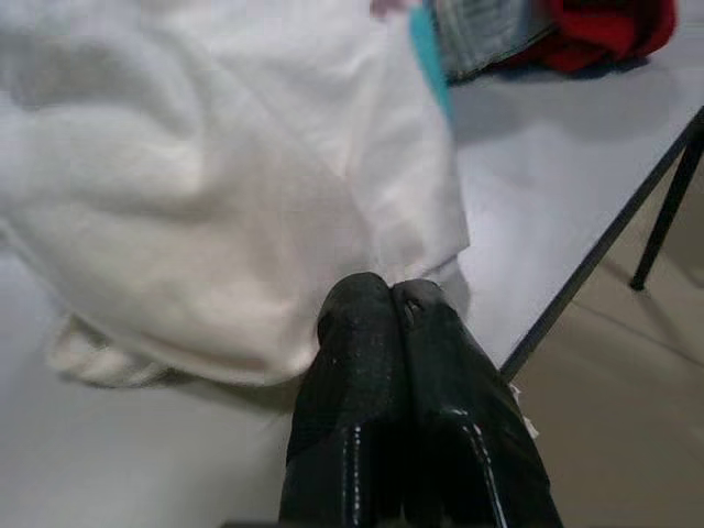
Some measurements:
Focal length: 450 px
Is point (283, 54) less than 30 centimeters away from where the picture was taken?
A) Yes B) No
A) Yes
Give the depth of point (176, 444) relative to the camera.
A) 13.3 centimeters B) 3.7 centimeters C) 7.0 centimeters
A) 13.3 centimeters
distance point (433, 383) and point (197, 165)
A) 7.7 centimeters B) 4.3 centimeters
A) 7.7 centimeters
